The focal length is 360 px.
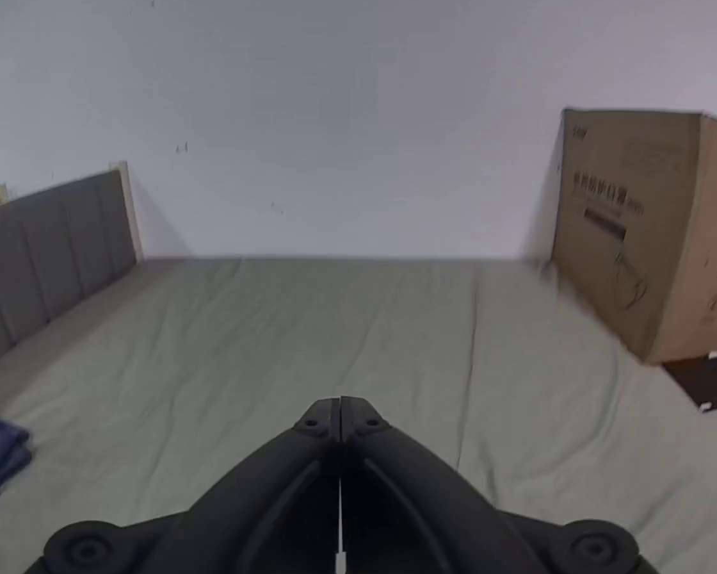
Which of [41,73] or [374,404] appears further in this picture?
[41,73]

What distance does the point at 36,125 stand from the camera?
1.053 m

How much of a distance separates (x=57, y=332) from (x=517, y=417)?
105.2 centimetres

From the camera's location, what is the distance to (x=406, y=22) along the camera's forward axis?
0.867m

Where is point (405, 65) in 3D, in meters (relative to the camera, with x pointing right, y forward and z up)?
(0.146, 0.925, 0.642)

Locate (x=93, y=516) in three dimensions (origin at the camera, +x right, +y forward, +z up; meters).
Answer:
(-0.338, 0.332, -0.314)

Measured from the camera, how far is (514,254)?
114.9 centimetres

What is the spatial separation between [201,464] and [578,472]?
1.723 ft

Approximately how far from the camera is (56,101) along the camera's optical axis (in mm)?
1006

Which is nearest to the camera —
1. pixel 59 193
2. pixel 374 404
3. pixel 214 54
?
pixel 374 404

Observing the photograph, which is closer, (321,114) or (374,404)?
(374,404)

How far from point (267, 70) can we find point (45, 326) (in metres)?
1.004

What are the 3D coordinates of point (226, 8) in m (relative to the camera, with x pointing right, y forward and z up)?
(-0.410, 0.864, 0.872)

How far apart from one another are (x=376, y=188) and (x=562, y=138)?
24.65 inches

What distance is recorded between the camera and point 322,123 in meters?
1.020

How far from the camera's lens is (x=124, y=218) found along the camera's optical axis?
1116mm

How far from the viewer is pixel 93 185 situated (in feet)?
3.084

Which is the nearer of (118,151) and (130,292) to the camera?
(130,292)

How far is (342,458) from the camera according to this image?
0.090 meters

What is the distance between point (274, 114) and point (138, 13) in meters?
0.674

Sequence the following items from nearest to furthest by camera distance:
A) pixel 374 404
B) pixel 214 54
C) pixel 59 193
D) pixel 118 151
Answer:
1. pixel 374 404
2. pixel 59 193
3. pixel 214 54
4. pixel 118 151

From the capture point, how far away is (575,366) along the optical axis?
2.046 ft

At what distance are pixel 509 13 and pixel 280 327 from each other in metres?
1.093
